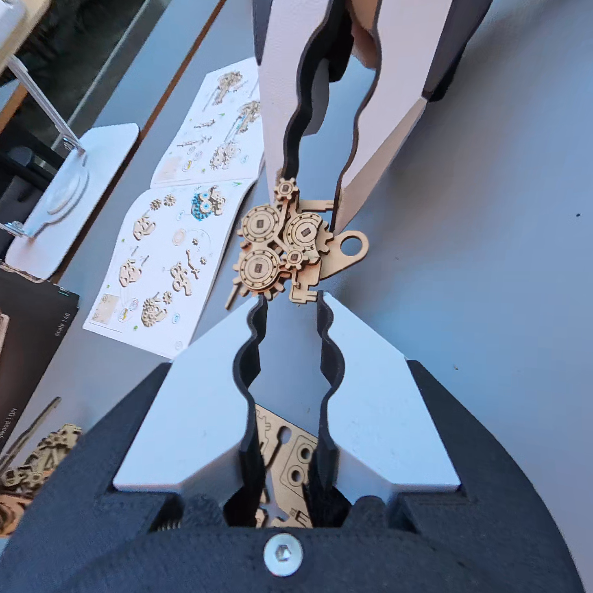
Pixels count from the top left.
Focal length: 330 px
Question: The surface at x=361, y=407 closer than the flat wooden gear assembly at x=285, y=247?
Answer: Yep.

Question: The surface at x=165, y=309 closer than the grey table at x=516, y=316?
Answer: Nope.

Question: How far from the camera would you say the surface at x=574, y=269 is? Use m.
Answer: 0.139 metres.

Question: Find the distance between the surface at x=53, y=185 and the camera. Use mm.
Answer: 471 millimetres.

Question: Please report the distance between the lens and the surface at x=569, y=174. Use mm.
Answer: 158 millimetres.

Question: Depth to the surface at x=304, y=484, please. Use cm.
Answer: 14.5 centimetres.

